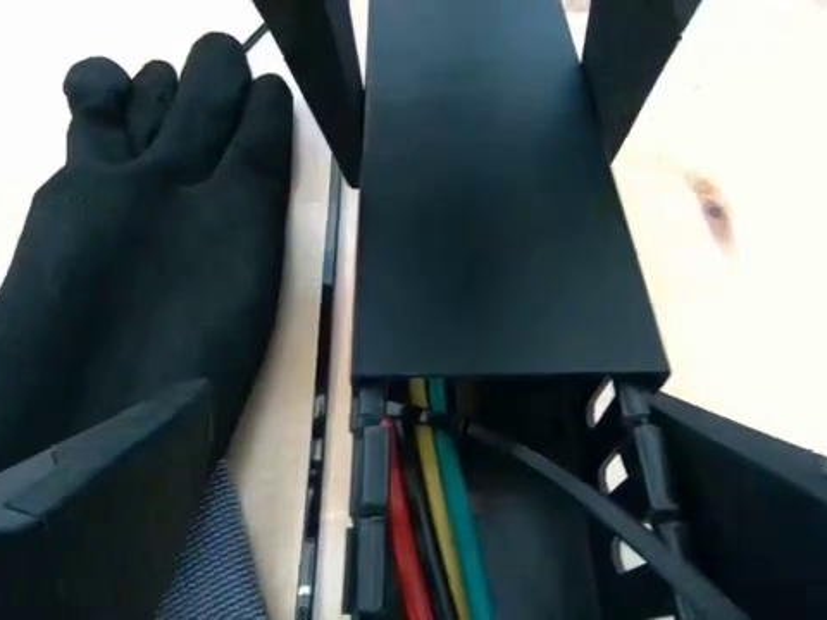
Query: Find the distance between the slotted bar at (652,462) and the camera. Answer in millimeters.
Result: 87
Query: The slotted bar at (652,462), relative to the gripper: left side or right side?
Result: right
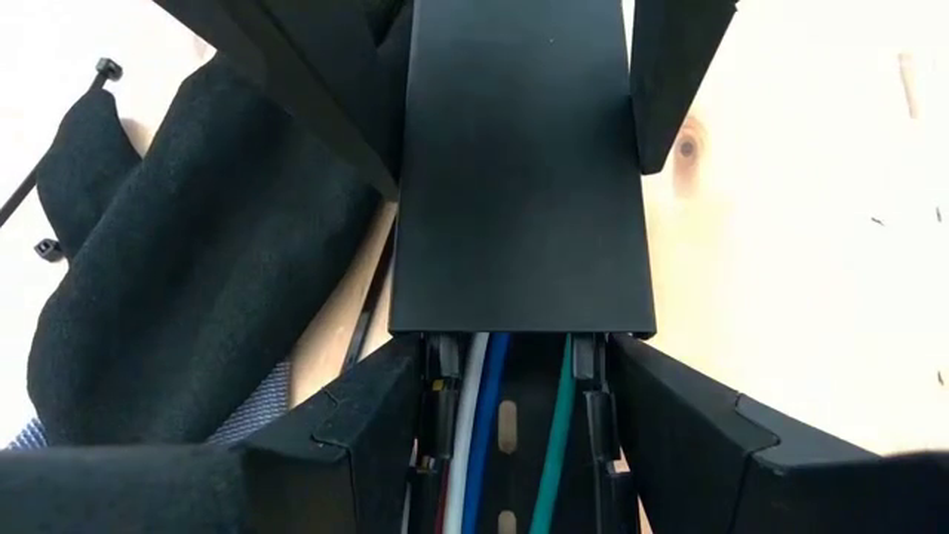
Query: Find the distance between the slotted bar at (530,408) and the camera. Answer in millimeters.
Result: 124
